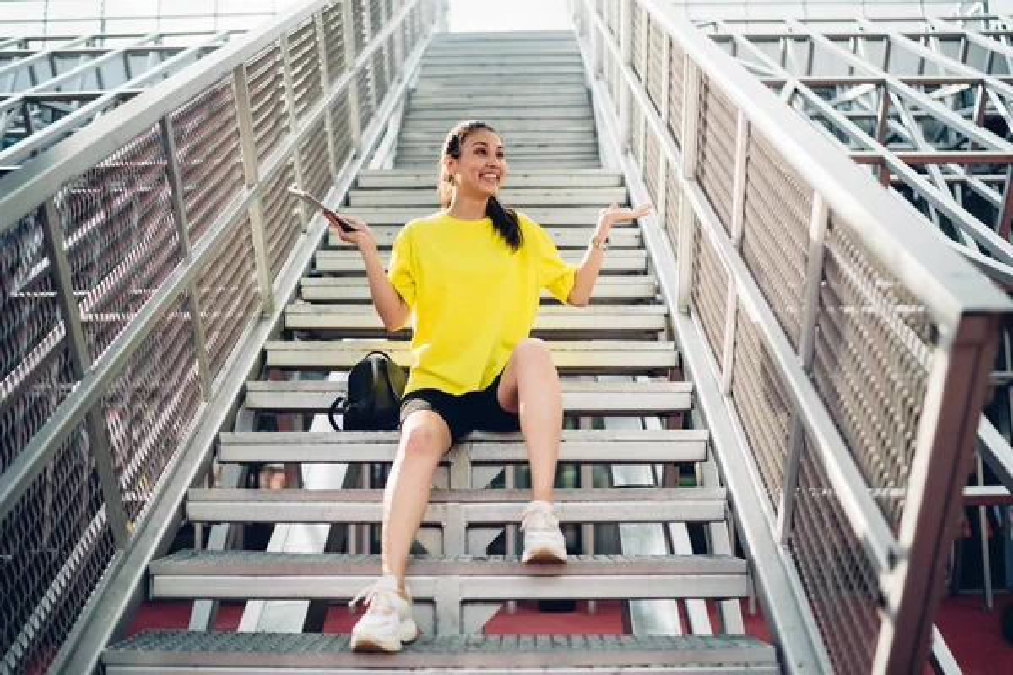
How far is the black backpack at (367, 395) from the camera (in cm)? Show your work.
Endpoints: (373, 350), (372, 431)
Actual span ~ 23.3 cm
Span in the image = sqrt((373 - 372)**2 + (431 - 350)**2) = 81 px
Focal length ~ 890 px
Distance = focal length * actual span / span in the image = 890 * 23.3 / 81 = 256.0 cm
